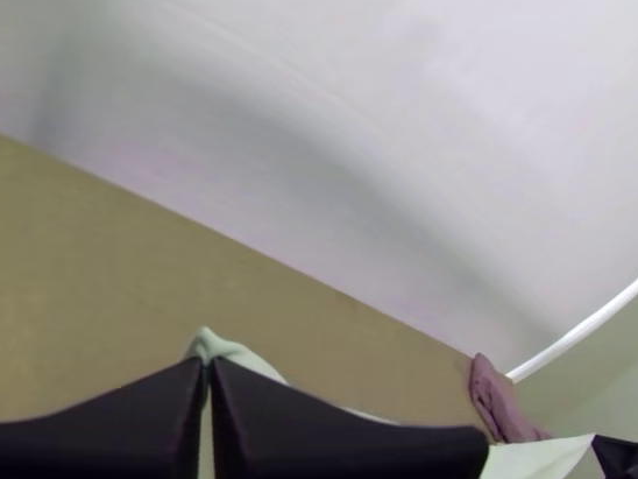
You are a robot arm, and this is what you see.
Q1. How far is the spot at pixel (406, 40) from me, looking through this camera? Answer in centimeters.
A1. Looks like 42.5 centimeters.

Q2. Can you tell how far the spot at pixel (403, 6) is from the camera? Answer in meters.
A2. 0.396 meters.

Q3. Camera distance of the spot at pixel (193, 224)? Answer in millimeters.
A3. The depth is 459 millimeters.

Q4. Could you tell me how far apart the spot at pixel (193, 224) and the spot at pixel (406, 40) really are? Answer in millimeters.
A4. My estimate is 338 millimeters.

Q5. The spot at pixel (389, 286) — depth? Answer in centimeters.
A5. Maybe 71.6 centimeters.

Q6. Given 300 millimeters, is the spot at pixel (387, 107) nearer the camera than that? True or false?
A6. False

